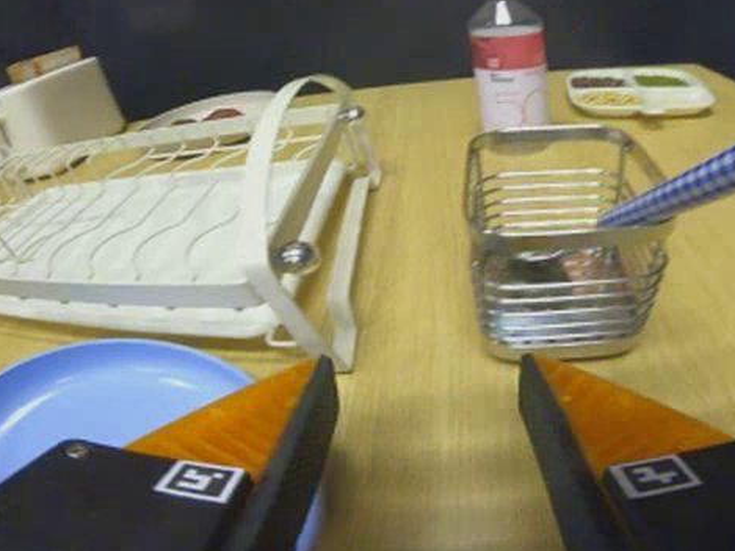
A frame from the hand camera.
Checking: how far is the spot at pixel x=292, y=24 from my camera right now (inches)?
Estimated at 25.5 inches.
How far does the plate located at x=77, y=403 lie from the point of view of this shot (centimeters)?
The depth is 24.1 centimeters.
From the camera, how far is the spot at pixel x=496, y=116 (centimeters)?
39.7 centimeters or so.
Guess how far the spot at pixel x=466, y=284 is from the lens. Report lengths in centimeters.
I'd say 29.7 centimeters.
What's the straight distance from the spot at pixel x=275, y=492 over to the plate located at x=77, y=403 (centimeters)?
20.5 centimeters or so.
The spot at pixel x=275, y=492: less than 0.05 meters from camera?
Nope
